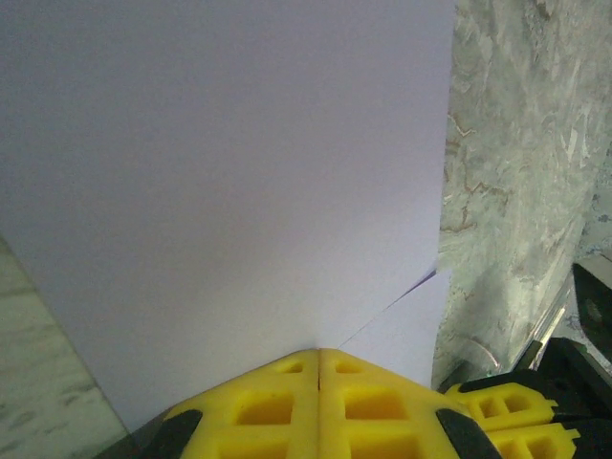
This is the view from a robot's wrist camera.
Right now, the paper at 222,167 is 5.8 centimeters from the gripper tips.
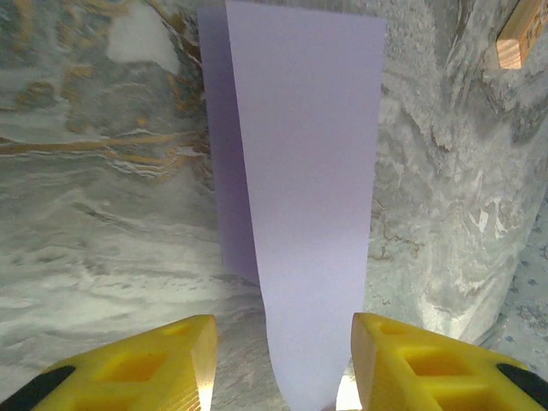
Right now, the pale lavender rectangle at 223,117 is 7.8 centimeters from the gripper tips.
